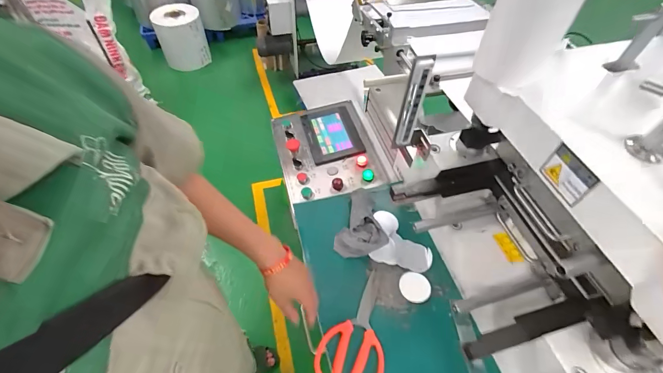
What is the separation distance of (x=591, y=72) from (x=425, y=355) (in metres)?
0.57

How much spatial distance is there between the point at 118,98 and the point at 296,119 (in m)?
0.73

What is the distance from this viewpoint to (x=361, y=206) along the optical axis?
73.2 cm

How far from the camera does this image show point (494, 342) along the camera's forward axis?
46.1 centimetres

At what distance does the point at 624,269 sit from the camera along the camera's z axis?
39.5cm

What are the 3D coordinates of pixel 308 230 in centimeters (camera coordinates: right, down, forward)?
(-5.7, 10.9, 79.7)

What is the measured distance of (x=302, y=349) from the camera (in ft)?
4.21

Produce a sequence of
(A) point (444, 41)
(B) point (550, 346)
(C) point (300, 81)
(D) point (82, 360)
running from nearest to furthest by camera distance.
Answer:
1. (D) point (82, 360)
2. (B) point (550, 346)
3. (A) point (444, 41)
4. (C) point (300, 81)

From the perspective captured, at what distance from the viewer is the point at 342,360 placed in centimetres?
56.2

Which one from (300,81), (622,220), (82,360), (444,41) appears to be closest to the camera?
(82,360)

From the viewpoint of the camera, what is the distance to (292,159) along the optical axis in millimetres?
870

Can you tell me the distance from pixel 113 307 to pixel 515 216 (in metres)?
0.61

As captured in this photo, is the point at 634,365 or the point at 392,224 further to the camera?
the point at 392,224

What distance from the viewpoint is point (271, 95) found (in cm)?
225.5

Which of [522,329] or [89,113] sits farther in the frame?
[522,329]

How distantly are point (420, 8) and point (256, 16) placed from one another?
1.87 m

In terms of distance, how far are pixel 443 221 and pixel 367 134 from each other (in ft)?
1.33

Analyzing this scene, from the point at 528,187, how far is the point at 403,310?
31.3 centimetres

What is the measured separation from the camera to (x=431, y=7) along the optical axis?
1.03 meters

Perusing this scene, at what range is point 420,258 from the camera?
68.2 centimetres

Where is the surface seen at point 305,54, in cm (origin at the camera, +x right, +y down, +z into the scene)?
(-18.7, -94.3, 232.2)

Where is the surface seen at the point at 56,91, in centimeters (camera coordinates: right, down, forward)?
(-17.7, -6.1, 20.9)

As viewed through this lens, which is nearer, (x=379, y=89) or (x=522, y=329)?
(x=522, y=329)
